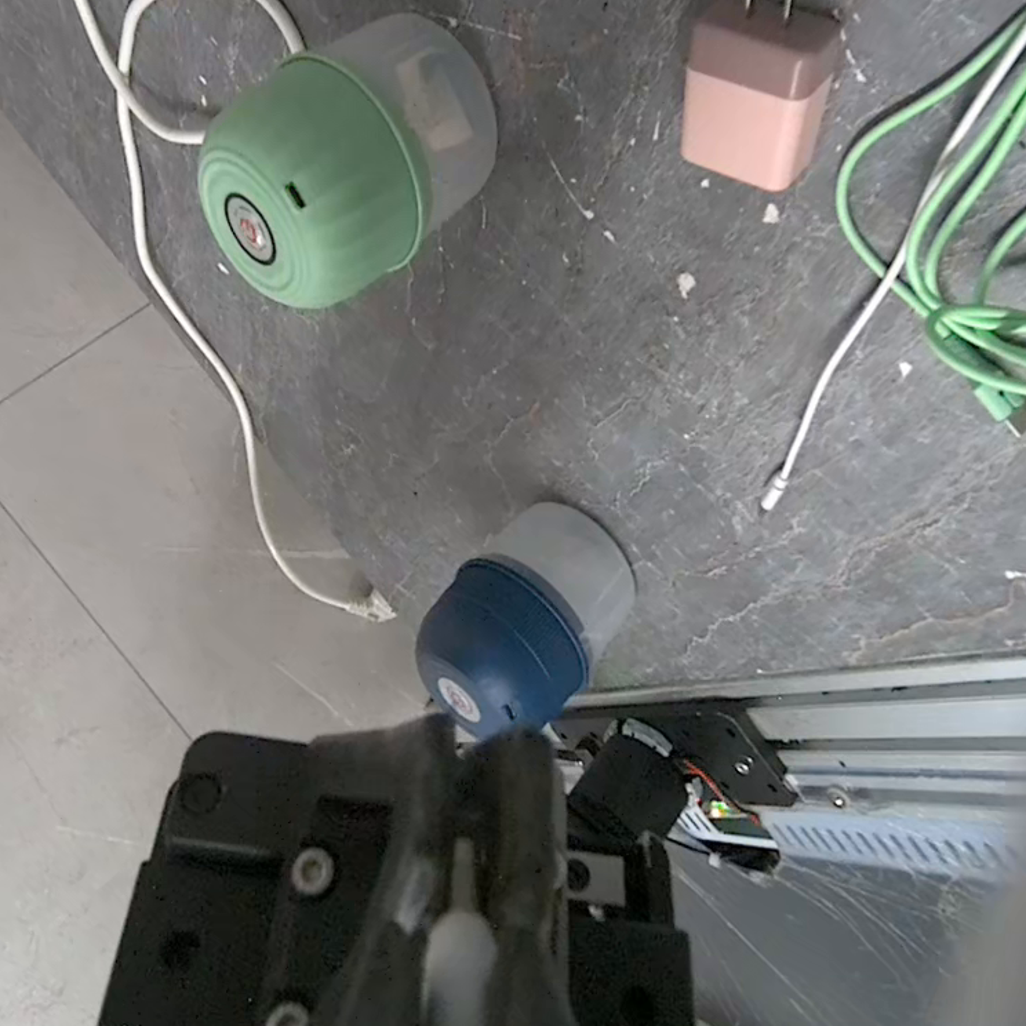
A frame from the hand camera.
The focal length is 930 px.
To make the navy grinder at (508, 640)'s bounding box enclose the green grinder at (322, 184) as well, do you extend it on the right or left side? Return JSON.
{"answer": "left"}
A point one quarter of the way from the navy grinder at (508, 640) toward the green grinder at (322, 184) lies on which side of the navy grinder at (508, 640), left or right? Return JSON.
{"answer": "left"}
